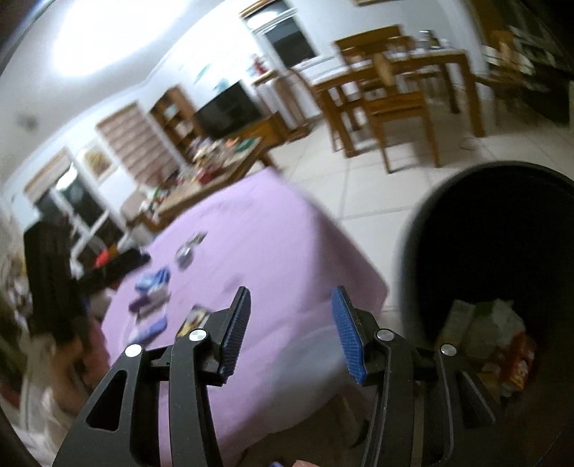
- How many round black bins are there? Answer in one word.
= One
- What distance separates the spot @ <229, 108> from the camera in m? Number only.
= 3.12
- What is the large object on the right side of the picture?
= It is a round black bin with some wrappers inside.
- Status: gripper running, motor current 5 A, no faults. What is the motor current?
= 5 A
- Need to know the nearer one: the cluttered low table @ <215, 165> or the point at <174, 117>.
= cluttered low table @ <215, 165>
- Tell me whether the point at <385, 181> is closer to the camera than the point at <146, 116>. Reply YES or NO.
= YES
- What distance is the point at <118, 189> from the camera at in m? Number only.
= 2.98
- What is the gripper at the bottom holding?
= Nothing
